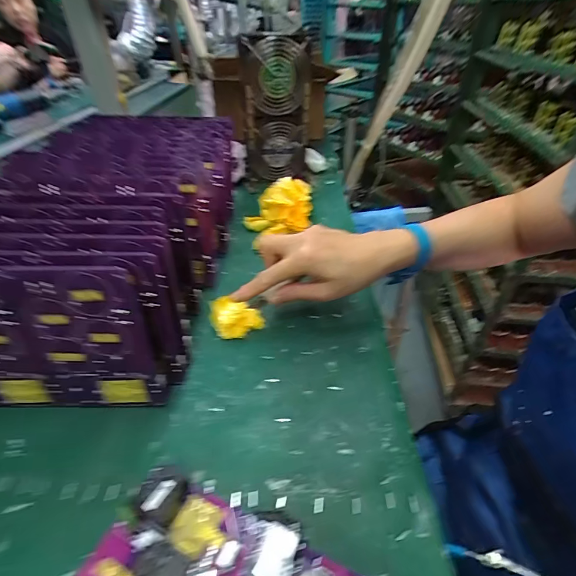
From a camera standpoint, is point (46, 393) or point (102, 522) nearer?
point (102, 522)

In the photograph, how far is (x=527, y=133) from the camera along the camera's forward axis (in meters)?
0.737

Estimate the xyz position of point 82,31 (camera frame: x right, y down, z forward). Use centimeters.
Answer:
(-29.9, -37.3, 49.4)

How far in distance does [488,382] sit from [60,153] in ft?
3.539

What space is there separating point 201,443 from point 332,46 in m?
2.270

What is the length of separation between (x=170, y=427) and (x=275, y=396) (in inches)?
3.62

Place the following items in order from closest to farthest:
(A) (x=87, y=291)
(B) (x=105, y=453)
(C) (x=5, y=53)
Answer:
(A) (x=87, y=291) < (B) (x=105, y=453) < (C) (x=5, y=53)

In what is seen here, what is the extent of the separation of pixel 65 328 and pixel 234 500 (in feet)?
0.571

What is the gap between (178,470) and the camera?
25.5 cm

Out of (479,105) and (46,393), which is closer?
(46,393)

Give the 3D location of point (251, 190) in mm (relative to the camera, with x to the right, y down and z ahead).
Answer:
(-73, -197, 684)

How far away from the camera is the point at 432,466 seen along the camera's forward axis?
386mm

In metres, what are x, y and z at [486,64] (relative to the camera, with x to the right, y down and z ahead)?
(0.590, -0.664, 1.007)

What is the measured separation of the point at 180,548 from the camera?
0.214 m

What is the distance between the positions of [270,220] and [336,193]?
0.210 metres

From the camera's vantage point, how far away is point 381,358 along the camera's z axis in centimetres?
33.7

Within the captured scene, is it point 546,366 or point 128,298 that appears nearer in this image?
point 546,366

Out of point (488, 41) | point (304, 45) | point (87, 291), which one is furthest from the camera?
point (488, 41)

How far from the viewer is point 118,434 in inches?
10.98

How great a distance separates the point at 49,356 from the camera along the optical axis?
10.28 inches

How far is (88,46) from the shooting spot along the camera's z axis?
0.515 m

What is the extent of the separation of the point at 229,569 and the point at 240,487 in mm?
49

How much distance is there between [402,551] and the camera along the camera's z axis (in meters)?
0.215
